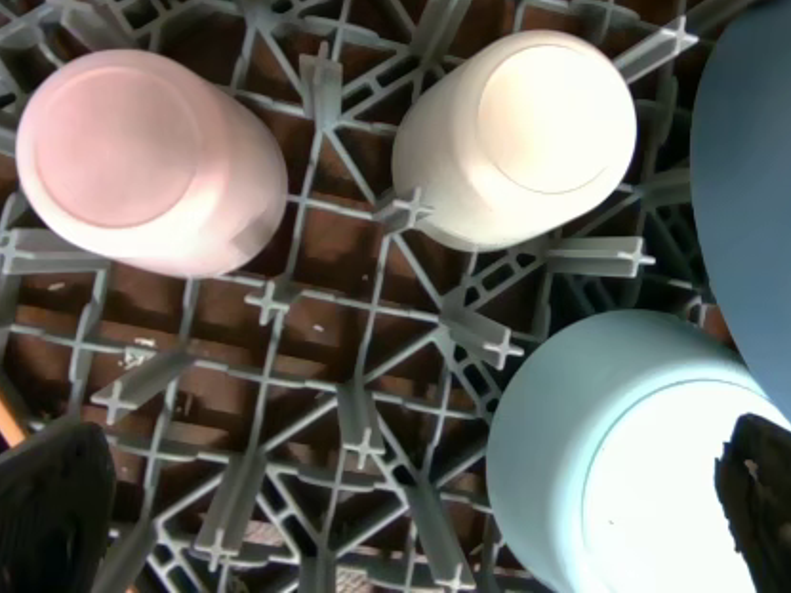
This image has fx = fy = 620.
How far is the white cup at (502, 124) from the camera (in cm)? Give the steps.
Actual size ≈ 5.4 cm
Edge pixels: (466, 64), (563, 222)
Apparent size = √((563 - 466)² + (222 - 64)²) = 185 px
Depth = focal length × actual size / apparent size = 620 × 5.4 / 185 = 18.1 cm
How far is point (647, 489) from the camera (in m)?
0.20
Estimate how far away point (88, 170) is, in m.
0.16
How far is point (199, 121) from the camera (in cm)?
16.8
